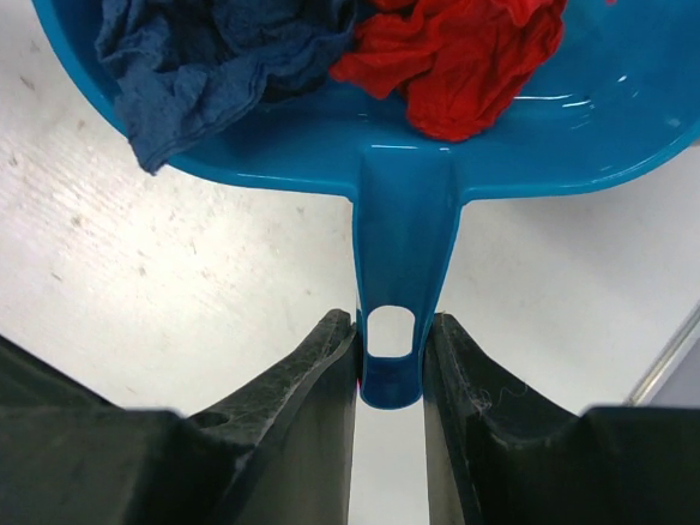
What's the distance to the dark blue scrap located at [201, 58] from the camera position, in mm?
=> The dark blue scrap located at [201, 58] sits about 87mm away.
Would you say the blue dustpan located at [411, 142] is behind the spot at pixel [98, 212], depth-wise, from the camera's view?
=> No
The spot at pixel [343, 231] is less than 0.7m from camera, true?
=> Yes
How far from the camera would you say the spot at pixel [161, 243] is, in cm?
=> 38.6cm from the camera.
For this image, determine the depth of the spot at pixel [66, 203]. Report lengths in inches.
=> 15.0in, roughly.
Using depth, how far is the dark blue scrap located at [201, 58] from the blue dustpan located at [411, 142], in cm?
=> Straight line: 4.0cm.
